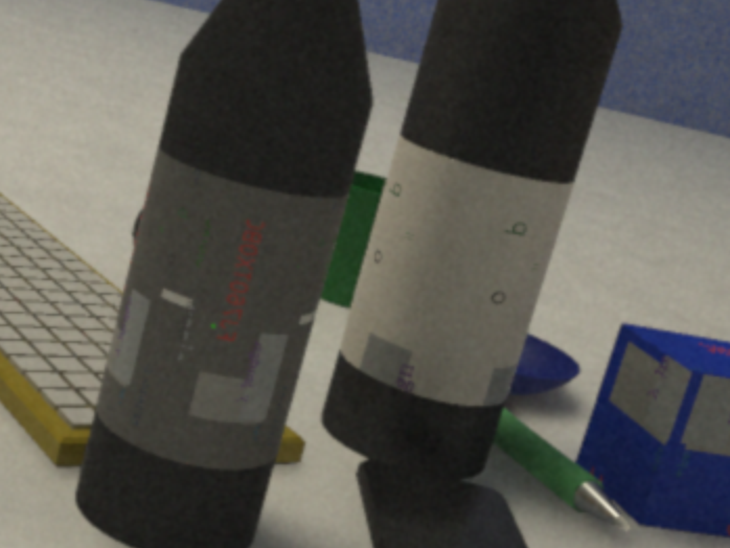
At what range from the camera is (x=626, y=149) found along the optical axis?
2.427 m

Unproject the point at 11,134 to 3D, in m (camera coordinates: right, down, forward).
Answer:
(-0.318, -0.125, 1.199)

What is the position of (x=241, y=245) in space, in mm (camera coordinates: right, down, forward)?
(-45, -10, 495)

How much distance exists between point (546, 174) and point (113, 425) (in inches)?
9.77

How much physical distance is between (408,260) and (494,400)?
0.278ft

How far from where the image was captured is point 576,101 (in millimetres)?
650

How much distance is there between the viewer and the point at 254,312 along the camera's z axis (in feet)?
1.654

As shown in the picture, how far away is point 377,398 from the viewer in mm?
681

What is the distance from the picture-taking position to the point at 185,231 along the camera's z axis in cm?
49.8

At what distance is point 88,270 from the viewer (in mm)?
802

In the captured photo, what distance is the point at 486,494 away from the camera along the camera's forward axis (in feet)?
2.178

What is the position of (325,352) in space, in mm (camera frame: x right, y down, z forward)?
(-24, 48, 835)

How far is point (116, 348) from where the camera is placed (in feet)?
1.726

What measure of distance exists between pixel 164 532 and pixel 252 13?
0.655 ft

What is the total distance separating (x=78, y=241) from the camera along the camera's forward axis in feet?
3.020

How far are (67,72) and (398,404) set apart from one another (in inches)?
42.72
